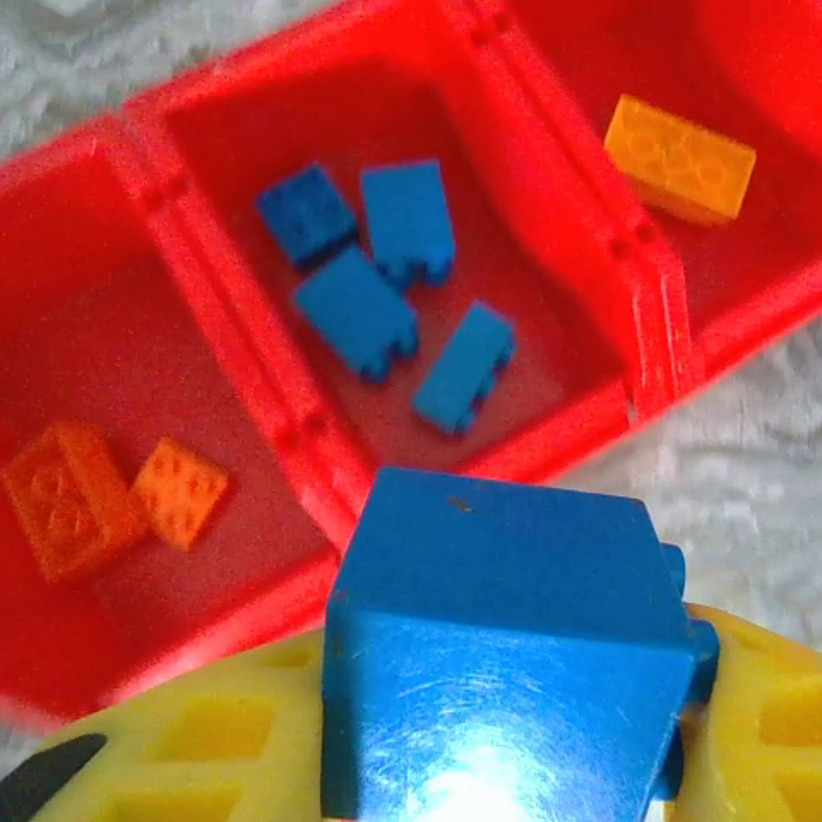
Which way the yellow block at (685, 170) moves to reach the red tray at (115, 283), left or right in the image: left.
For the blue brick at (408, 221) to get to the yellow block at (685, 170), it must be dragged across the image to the right.
